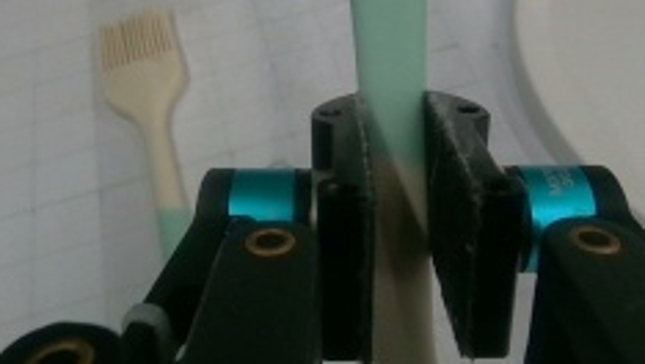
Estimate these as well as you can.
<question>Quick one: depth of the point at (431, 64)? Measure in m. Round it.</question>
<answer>0.23 meters</answer>
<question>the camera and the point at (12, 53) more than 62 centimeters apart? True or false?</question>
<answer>false</answer>
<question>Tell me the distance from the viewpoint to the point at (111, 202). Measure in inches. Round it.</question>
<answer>8 inches</answer>
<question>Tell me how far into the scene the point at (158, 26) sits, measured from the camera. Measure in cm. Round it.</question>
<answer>24 centimeters</answer>
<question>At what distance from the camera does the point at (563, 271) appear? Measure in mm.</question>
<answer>66 millimeters</answer>
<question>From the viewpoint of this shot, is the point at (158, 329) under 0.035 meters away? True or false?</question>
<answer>false</answer>
